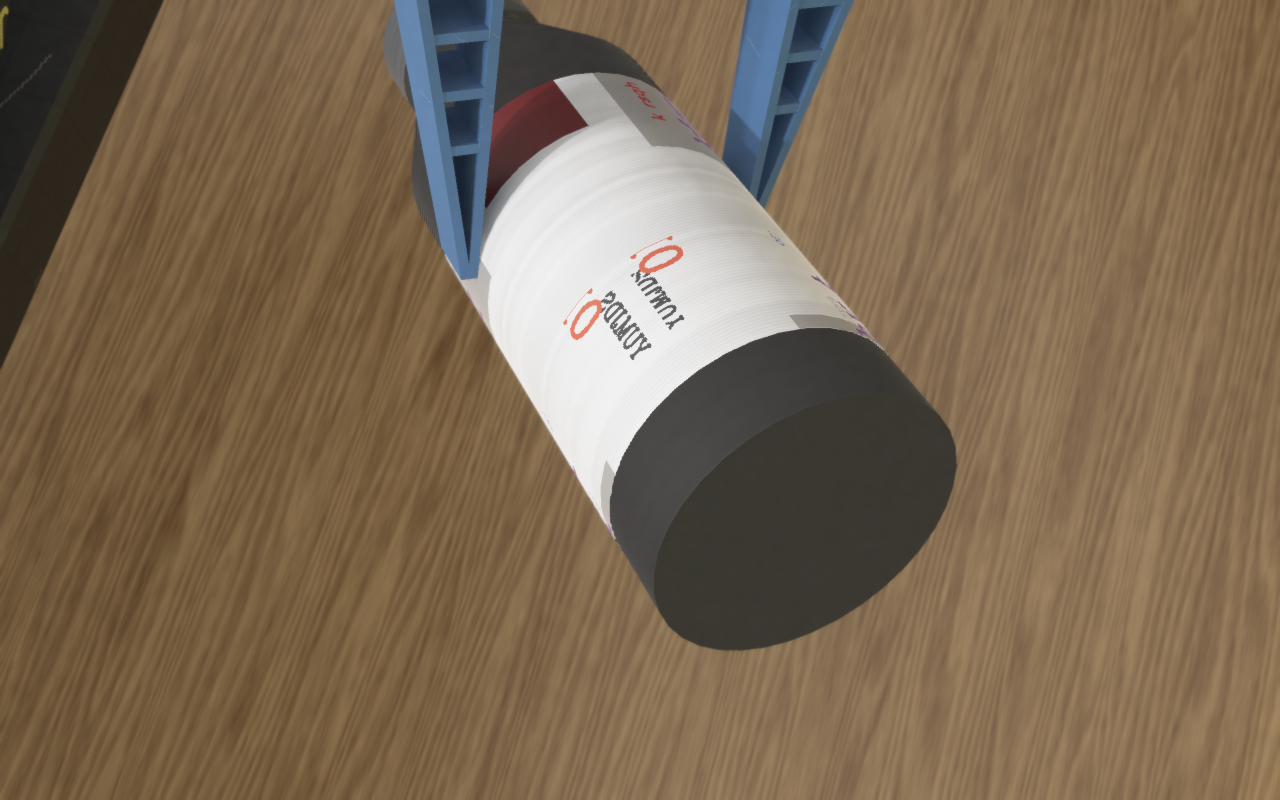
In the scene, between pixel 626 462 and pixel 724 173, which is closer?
pixel 626 462

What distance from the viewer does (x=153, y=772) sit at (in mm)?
1258

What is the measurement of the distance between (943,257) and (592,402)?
1200 mm

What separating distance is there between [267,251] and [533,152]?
115.5cm

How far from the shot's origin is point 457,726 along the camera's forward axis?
127.7 cm

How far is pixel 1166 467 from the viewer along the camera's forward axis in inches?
53.55

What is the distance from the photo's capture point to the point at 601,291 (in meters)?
0.247

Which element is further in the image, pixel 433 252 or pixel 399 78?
pixel 433 252

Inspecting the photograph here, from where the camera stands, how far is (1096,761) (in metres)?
1.288

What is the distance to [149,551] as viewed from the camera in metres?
1.307

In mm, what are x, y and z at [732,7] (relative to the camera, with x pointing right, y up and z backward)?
(81, 343, -1470)

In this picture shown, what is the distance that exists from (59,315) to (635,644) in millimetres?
536

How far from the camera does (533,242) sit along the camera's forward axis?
0.261 meters

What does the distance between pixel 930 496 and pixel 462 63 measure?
9.6cm

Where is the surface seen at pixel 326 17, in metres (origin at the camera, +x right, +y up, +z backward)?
(-0.271, 0.330, -1.452)

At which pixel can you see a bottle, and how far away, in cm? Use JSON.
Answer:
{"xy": [688, 352], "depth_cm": 23.3}

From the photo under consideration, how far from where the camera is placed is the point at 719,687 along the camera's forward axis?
50.91 inches
